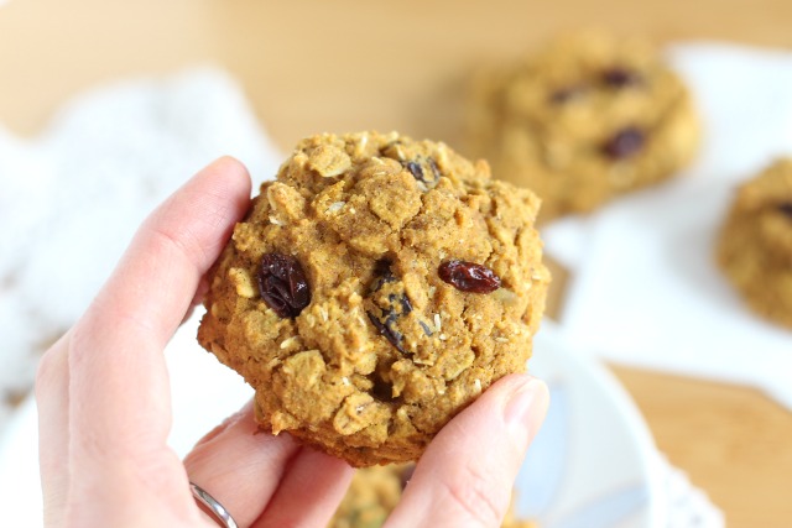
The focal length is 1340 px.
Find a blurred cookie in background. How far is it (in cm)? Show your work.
Pixel: (583, 120)
Edge pixels: (467, 127), (694, 115)
Apparent size = √((694 − 467)² + (127 − 115)²) = 227 px
Actual size ≈ 7.6 cm
Distance from the camera = focal length × actual size ÷ apparent size = 1340 × 7.6 ÷ 227 = 44.9 cm
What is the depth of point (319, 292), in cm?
24.9
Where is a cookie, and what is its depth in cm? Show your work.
Pixel: (376, 293)
Edge pixels: (250, 382), (525, 189)
Apparent size = √((525 − 250)² + (382 − 189)²) = 336 px
Actual size ≈ 6.3 cm
Distance from the camera = focal length × actual size ÷ apparent size = 1340 × 6.3 ÷ 336 = 25.1 cm
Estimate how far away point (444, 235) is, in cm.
25.1
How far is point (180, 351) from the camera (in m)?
0.342
